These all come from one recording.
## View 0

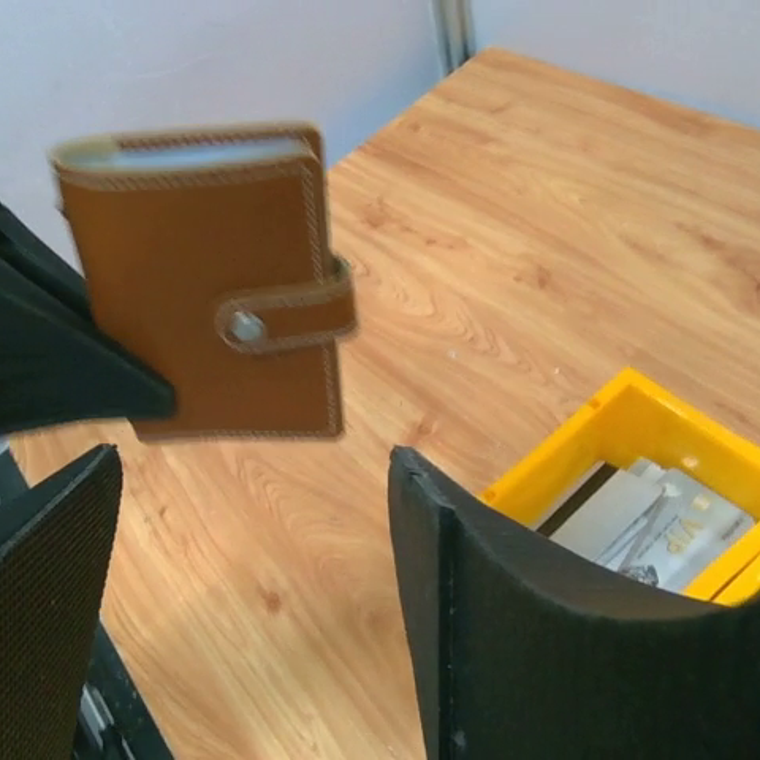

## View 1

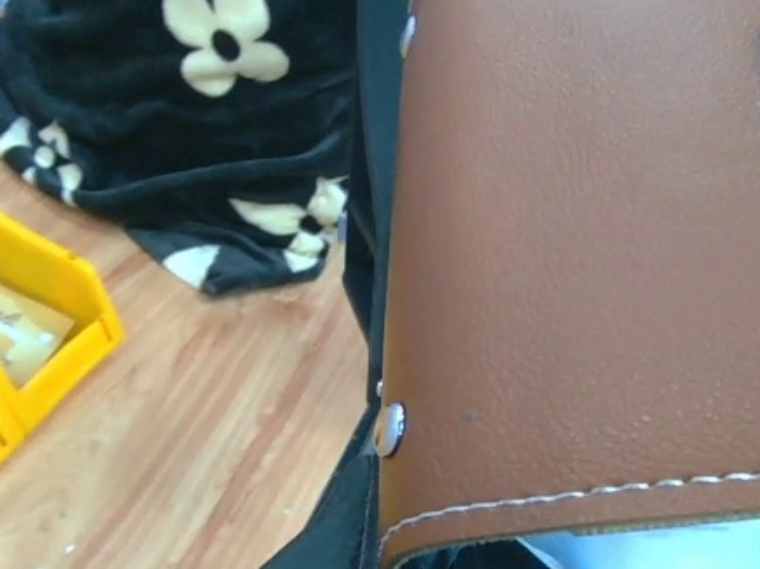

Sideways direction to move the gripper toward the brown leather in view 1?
right
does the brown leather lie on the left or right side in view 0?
left
